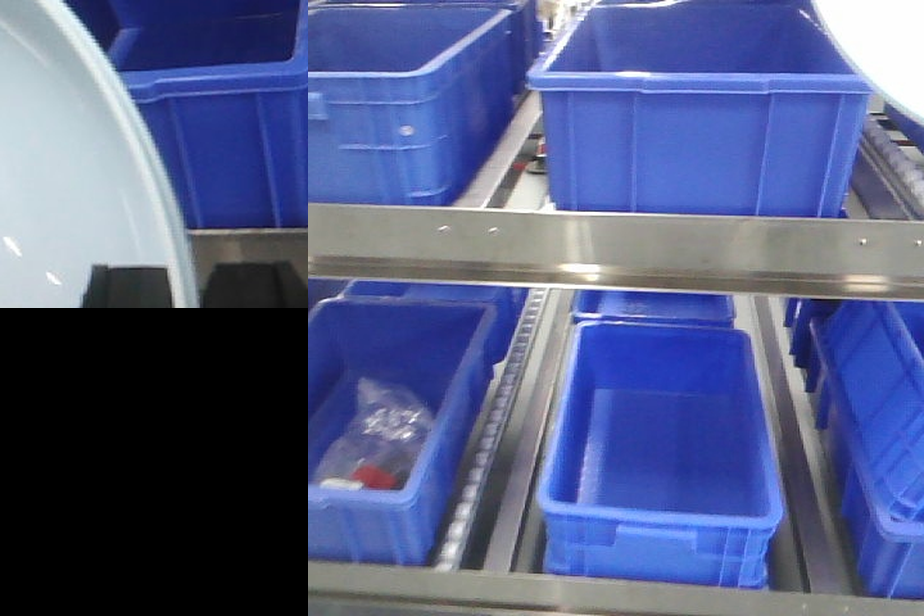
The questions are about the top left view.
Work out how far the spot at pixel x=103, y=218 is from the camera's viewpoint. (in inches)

Looks like 5.8 inches.

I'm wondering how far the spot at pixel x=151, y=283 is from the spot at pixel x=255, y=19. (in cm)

Straight line: 93.5 centimetres.

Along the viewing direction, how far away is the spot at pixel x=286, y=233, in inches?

The camera is 22.5 inches from the spot at pixel x=286, y=233.

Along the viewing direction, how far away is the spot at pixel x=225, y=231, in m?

0.600 metres from the camera.

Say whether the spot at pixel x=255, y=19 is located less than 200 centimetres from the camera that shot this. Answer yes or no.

yes

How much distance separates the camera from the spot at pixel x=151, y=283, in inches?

4.2 inches.

